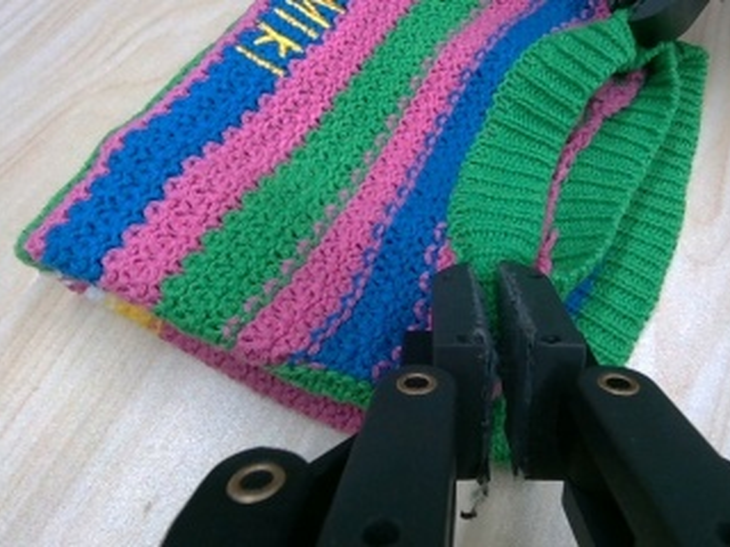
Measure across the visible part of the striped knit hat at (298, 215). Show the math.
Actual size ≈ 13.6 cm
Endpoints: (42, 215), (680, 215)
Apparent size = 680 − 42 = 638 px
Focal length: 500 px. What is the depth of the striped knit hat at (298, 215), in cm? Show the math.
Distance from the camera = focal length × actual size ÷ apparent size = 500 × 13.6 ÷ 638 = 10.7 cm
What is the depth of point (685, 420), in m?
0.063
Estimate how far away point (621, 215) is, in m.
0.113
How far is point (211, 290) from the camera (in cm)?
8.9
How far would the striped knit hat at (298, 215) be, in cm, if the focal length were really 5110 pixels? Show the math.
Distance from the camera = focal length × actual size ÷ apparent size = 5110 × 13.6 ÷ 638 = 108.9 cm
